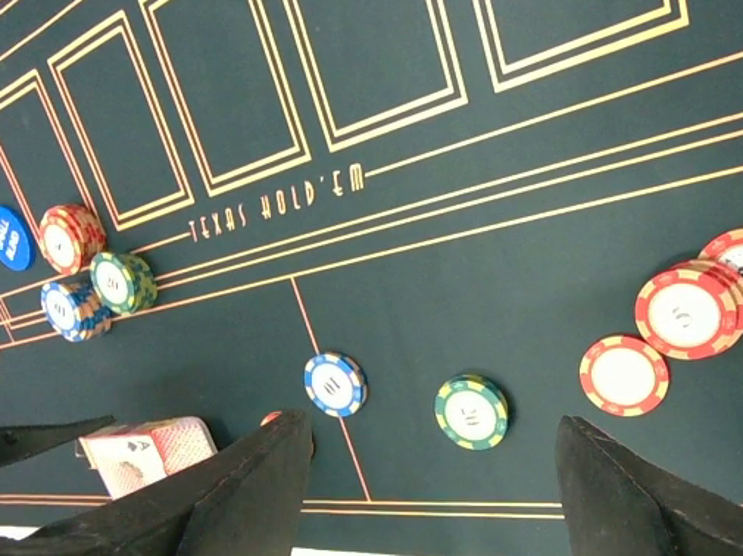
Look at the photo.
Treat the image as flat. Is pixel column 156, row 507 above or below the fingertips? below
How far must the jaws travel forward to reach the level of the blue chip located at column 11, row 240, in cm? about 25.7 centimetres
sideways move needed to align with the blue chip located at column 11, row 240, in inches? left by 12.6 inches
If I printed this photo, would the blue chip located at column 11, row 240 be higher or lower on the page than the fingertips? higher
